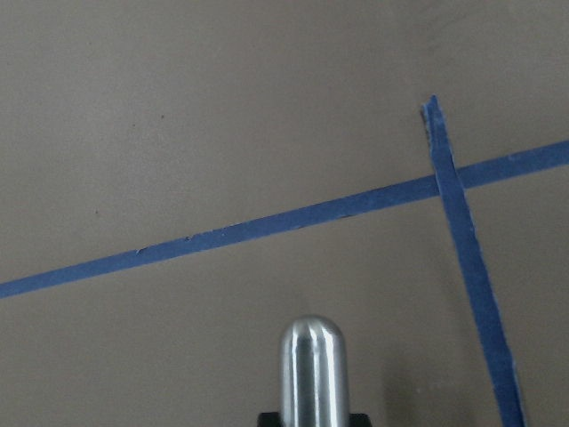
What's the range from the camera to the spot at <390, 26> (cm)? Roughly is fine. 21
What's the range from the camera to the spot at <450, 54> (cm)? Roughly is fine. 19
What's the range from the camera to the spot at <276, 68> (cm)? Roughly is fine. 23
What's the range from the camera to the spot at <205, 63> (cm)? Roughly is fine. 24
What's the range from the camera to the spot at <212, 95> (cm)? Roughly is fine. 24
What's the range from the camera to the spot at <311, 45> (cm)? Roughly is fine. 22
